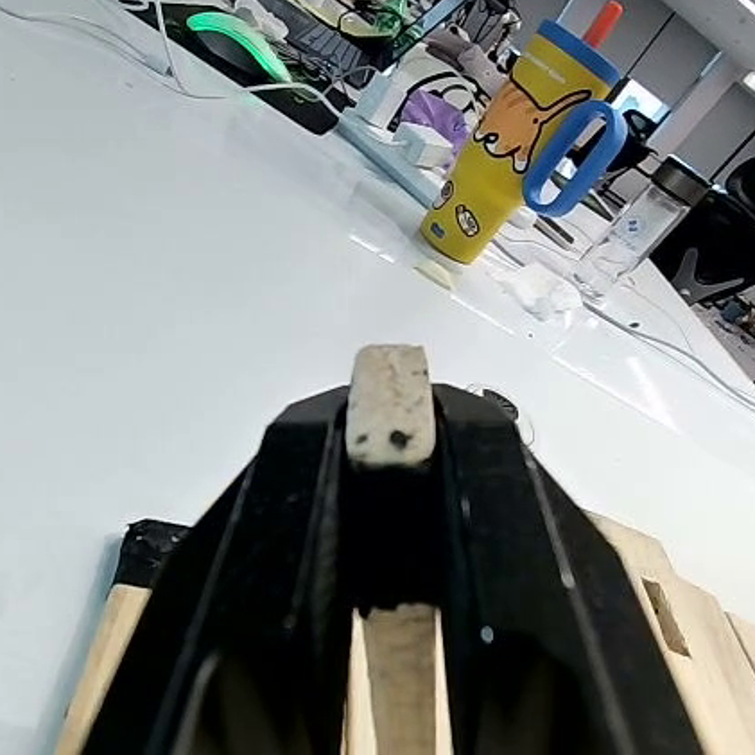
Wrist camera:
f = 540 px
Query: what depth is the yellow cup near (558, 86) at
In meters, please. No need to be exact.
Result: 0.45 meters
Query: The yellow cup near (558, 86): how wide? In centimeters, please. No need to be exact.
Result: 11 centimeters
